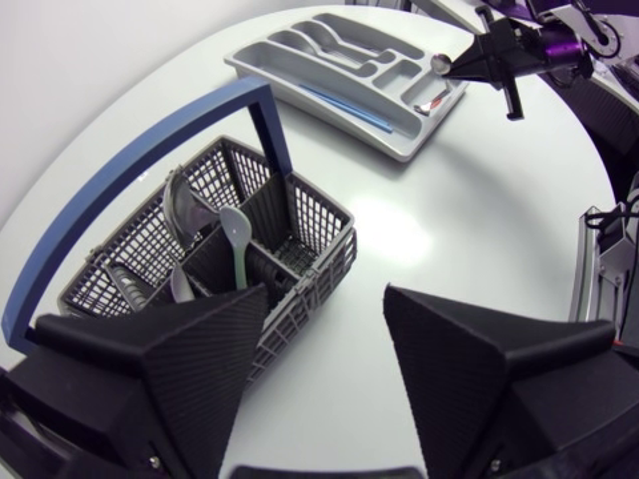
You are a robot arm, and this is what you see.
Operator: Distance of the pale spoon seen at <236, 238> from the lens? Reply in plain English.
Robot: Estimated at 8.3 inches.
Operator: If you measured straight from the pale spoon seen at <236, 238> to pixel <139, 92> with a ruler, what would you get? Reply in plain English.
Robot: They're about 20.3 inches apart.
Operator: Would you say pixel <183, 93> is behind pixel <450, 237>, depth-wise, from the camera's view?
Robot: yes
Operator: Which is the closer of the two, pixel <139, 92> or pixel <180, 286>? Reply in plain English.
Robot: Pixel <180, 286> is nearer.
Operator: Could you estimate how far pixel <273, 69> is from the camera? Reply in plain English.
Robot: Roughly 19.3 inches from the viewpoint.
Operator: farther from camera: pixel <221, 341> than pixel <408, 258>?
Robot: no
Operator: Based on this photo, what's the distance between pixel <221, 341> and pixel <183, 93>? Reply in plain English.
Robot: Roughly 21.6 inches in a straight line.
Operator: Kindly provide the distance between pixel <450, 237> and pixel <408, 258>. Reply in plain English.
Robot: 2.5 inches or so.
